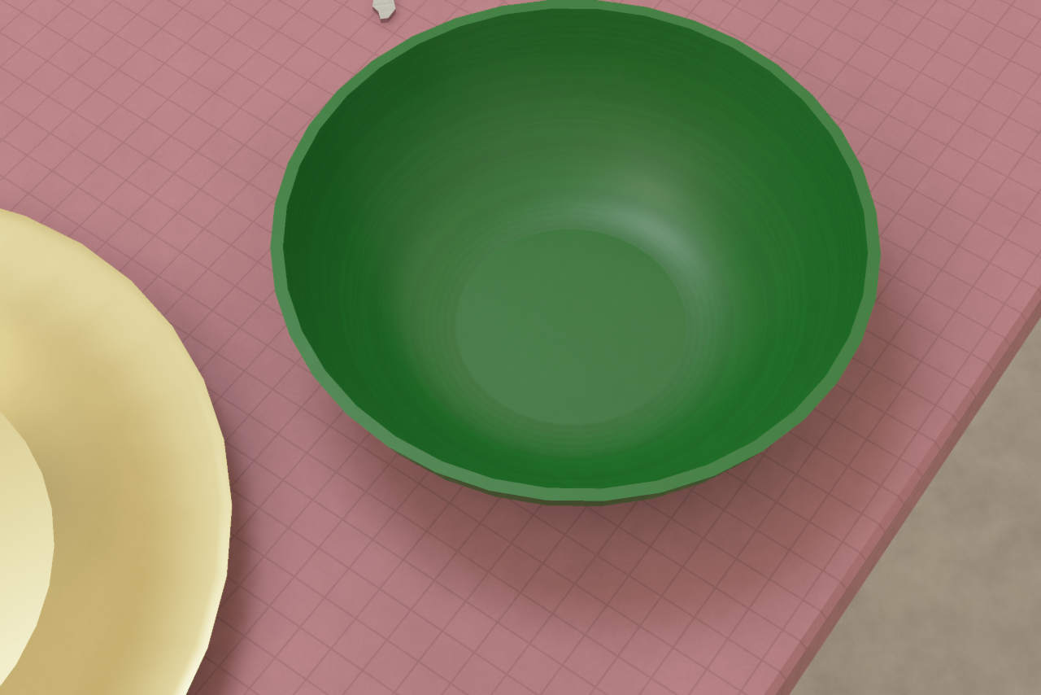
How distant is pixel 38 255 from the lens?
0.473 m

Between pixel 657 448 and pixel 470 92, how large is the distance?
0.107 m

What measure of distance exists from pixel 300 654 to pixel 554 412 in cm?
8.6

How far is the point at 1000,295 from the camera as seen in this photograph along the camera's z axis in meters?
0.484

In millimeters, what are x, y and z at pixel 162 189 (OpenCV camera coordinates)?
(-97, -43, 503)

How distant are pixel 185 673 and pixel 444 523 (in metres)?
0.074

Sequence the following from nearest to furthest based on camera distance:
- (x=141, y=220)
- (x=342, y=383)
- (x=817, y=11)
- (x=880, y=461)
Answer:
1. (x=342, y=383)
2. (x=880, y=461)
3. (x=141, y=220)
4. (x=817, y=11)

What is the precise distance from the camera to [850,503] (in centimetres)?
45.3

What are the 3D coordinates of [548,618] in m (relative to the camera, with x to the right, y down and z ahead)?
(0.007, 0.064, 0.437)

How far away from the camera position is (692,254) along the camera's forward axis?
1.591ft

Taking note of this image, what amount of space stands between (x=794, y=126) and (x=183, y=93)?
0.568 ft

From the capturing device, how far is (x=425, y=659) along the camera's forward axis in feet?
1.416

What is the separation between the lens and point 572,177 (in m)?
0.494

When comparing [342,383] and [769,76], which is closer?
[342,383]

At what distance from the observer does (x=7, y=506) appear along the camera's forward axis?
44.8 cm

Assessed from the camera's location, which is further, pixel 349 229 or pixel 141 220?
pixel 141 220

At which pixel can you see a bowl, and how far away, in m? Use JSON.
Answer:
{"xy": [575, 251], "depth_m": 0.487}

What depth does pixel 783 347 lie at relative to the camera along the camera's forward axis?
454 mm
